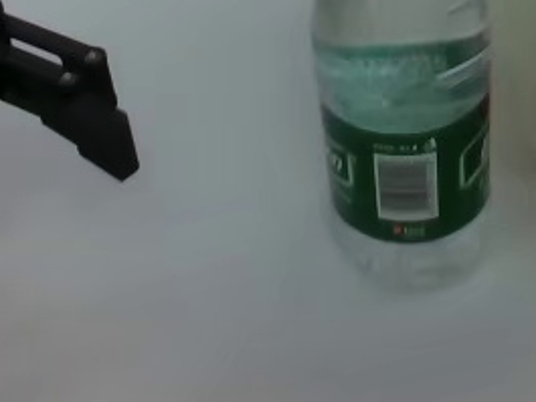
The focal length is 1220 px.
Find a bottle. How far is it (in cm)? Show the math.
Location: (403, 53)
Edge pixels: (314, 49), (488, 49)
Span in pixels = 488 - 314 = 174 px
Real span: about 5.7 cm
Distance = focal length * real span / span in pixels = 1220 * 5.7 / 174 = 40.0 cm
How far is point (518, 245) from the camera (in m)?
0.46
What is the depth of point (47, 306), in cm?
45.0
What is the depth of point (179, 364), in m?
0.43
